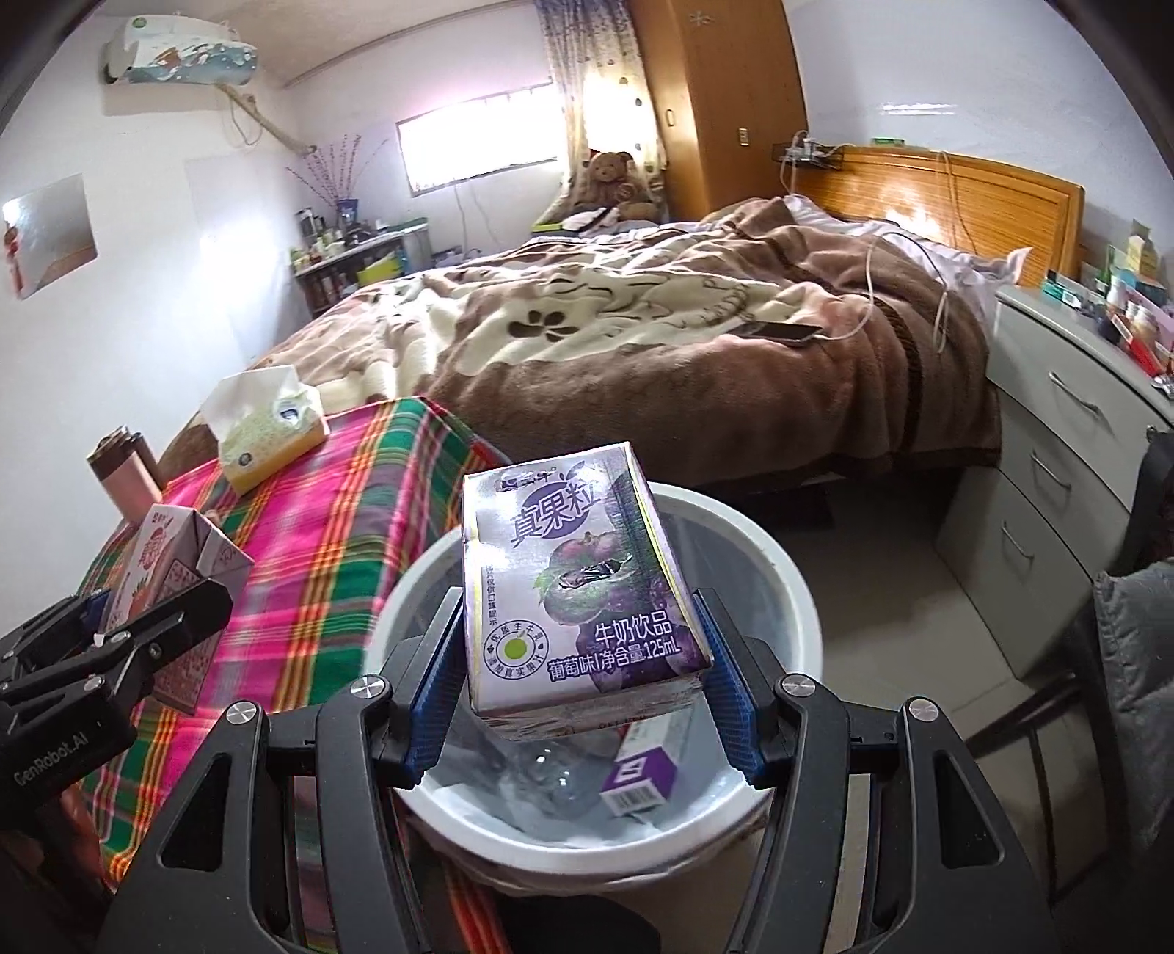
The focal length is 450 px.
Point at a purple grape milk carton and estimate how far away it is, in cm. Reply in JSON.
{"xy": [585, 634], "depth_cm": 9.0}
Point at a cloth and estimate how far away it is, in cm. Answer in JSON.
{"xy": [336, 528], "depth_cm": 32.5}
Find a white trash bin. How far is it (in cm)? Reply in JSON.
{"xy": [723, 551], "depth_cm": 26.7}
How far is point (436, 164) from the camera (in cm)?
205.9
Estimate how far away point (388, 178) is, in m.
2.065
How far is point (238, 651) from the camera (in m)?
0.237
